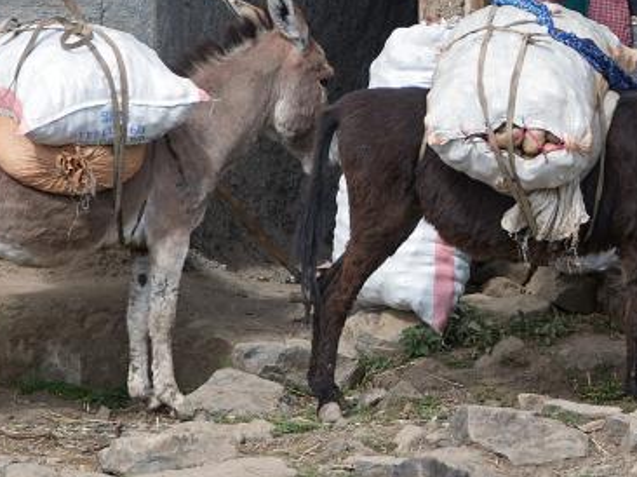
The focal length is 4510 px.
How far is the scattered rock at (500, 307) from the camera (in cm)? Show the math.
Opposite edges: (459, 309), (552, 310)
True size ≈ 34.9 cm
Apparent size = √((552 - 459)² + (310 - 309)²) = 93 px
Distance from the camera = focal length · true size / apparent size = 4510 · 34.9 / 93 = 1692.5 cm
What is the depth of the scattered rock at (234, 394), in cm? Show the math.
Opposite edges: (186, 394), (282, 406)
True size ≈ 32.2 cm
Apparent size = √((282 - 186)² + (406 - 394)²) = 97 px
Distance from the camera = focal length · true size / apparent size = 4510 · 32.2 / 97 = 1497.1 cm
